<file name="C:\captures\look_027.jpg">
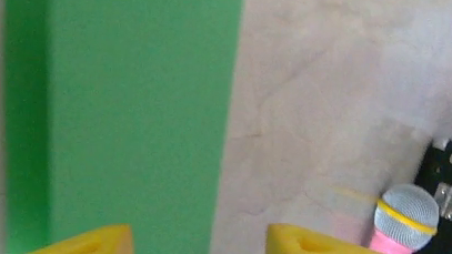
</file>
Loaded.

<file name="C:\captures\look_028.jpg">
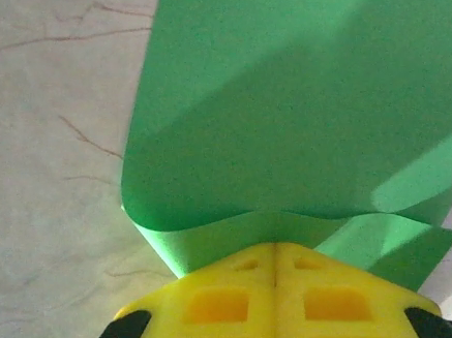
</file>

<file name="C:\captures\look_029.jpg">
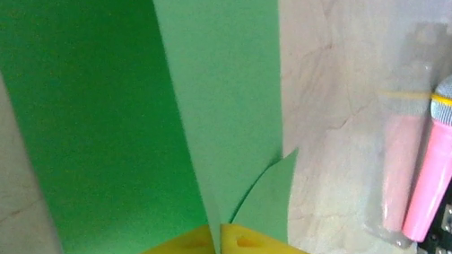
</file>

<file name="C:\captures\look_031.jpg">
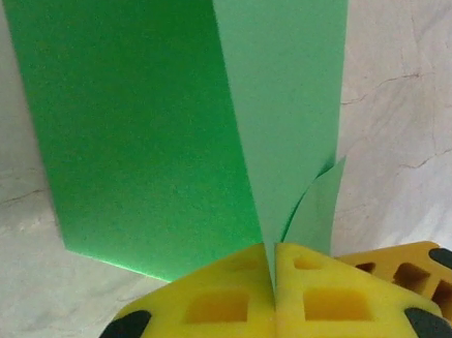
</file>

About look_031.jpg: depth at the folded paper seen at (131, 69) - 3.2 inches
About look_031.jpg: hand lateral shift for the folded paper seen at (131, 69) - left by 1.1 inches
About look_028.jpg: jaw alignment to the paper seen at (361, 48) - right by 0.7 inches and up by 1.8 inches
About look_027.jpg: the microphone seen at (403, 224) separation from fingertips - 13.6 inches
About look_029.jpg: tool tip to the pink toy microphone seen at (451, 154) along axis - 8.6 inches
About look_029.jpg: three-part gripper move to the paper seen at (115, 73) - left by 0.9 inches, up by 1.8 inches and forward by 0.3 inches
